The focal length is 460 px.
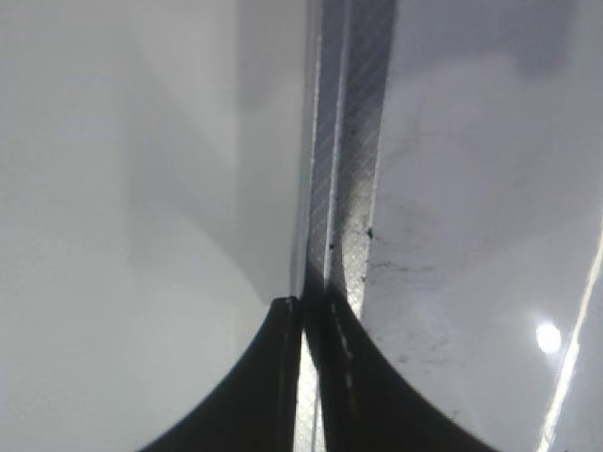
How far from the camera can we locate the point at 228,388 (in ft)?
0.25

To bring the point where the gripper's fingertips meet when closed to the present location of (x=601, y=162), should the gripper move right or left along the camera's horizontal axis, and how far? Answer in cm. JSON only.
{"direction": "right", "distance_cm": 9.9}

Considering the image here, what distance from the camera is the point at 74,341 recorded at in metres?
0.17

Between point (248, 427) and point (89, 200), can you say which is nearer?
point (248, 427)

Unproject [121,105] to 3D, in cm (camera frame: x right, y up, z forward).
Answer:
(-5.4, 3.1, 13.9)

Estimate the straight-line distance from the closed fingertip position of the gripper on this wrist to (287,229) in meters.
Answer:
0.05

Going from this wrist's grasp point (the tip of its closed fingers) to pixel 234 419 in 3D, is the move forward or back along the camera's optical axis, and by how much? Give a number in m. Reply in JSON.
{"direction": "back", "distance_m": 0.052}

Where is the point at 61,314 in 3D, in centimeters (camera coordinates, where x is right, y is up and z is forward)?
(-8.3, -3.6, 16.3)

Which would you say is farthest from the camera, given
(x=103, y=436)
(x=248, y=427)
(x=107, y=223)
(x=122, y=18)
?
(x=103, y=436)

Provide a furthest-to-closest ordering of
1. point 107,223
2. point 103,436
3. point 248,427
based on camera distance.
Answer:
point 103,436 → point 107,223 → point 248,427

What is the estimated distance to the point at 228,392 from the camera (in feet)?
0.25

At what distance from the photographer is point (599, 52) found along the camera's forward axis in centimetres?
14.3

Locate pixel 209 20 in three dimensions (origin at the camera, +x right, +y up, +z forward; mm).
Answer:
(-26, 54, 133)

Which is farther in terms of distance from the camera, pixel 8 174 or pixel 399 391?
pixel 8 174

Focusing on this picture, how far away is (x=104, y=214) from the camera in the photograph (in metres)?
0.15

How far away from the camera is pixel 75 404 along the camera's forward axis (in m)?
0.18

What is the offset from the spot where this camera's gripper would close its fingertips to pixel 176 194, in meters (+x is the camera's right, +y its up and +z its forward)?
(-0.044, 0.041, 0.032)

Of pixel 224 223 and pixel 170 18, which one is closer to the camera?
pixel 170 18

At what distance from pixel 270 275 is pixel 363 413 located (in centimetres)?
10.0

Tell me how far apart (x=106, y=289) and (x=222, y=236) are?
4.4 cm

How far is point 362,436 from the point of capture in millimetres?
64

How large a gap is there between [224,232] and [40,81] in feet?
0.23

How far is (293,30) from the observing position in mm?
134

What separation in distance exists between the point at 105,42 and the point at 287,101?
2.12 inches

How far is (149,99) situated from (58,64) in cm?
2.5

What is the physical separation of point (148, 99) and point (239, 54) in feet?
0.10

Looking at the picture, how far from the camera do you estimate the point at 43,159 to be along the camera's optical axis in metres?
0.14
